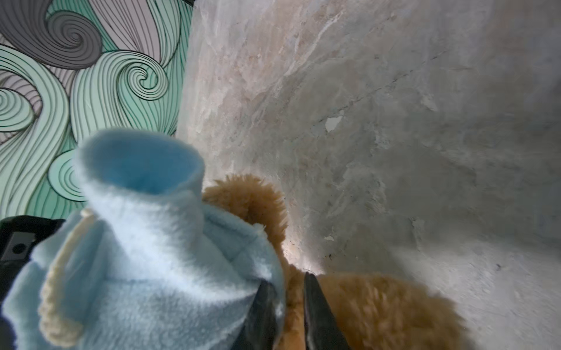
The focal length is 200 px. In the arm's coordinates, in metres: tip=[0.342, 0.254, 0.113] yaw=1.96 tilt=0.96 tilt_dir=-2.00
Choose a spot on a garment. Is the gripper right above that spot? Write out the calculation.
Garment: at (141, 250)
Spot straight below the gripper: (286, 284)
Offset right in the picture ≈ -0.010 m
Offset up in the picture ≈ 0.021 m
Picture right, in the arm's axes = (cos(yaw), sin(yaw)) = (cos(1.96), sin(1.96)) = (-0.379, 0.925)
Picture up, in the arm's axes = (-sin(yaw), cos(yaw)) = (-0.925, -0.379)
Move = offset right × picture right + offset up × picture up = -0.010 × (-0.379, 0.925) + 0.021 × (-0.925, -0.379) = (-0.016, -0.017) m
New position = tip + move = (0.342, 0.254) + (-0.016, -0.017) = (0.326, 0.237) m
Distance to move = √((-0.016)² + (-0.017)²) = 0.023 m
Lined up (within 0.02 m)? 0.023 ≥ 0.02, so no
